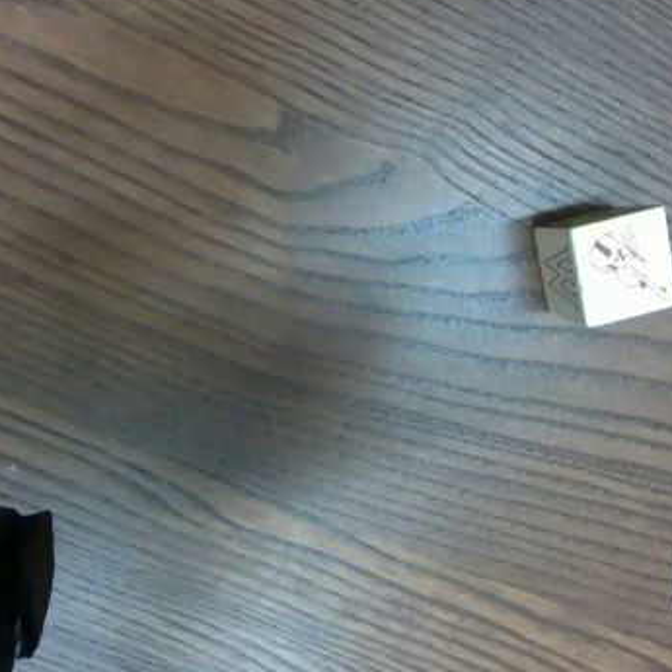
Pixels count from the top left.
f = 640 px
Left/right offset of the cube near <604, 250> with respect to the end effector?
a: left 7.9 cm b: right 7.9 cm
b
How much approach distance remains between the fingertips and the cube near <604, 250>?
a: 81.0 cm b: 21.0 cm c: 10.7 cm d: 41.3 cm
c
For the gripper to line up with the cube near <604, 250>, what vertical move in the gripper's frame is needed (cm)?
Up 0.9 cm
